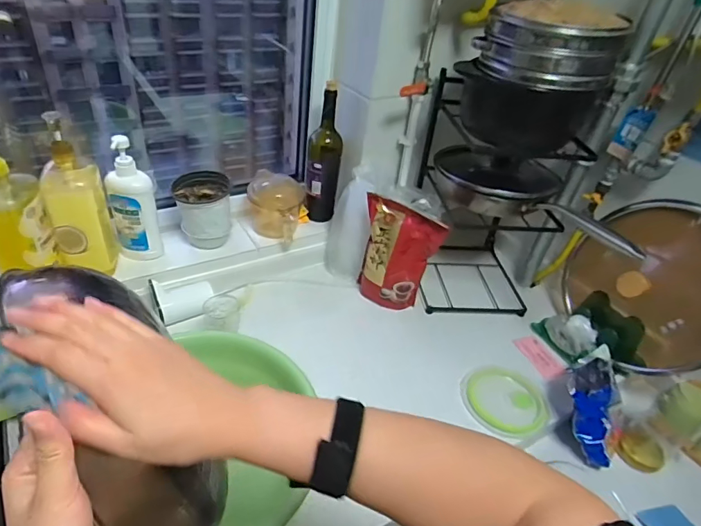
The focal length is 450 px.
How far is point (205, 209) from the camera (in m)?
0.895
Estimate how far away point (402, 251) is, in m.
0.916
